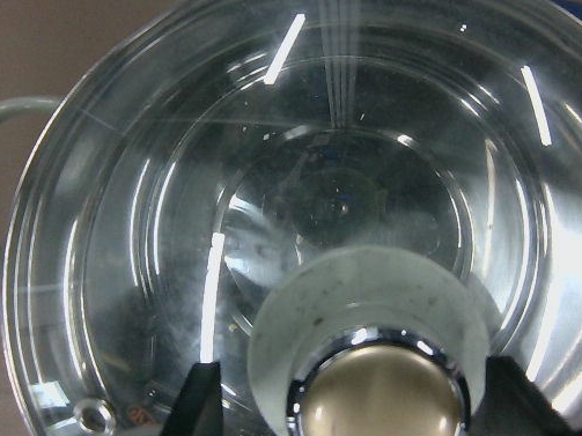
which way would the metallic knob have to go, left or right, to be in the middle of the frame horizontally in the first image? left
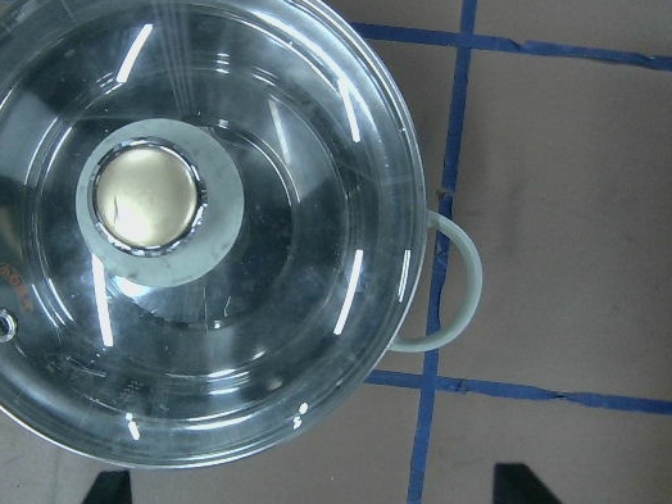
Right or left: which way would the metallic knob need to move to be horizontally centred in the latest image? right
